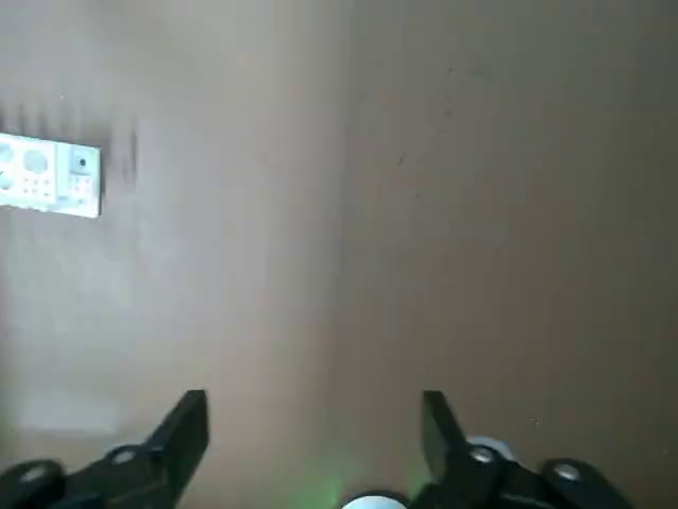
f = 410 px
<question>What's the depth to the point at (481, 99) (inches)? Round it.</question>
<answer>About 22 in.</answer>
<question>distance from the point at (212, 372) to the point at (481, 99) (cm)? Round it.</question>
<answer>Estimated: 57 cm.</answer>
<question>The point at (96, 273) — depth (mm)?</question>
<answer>Looks like 619 mm.</answer>
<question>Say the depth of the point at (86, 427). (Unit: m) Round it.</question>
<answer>I'd say 0.68 m.</answer>
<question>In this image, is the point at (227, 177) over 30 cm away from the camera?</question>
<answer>Yes</answer>
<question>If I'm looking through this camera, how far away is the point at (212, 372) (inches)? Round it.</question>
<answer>The depth is 26 in.</answer>
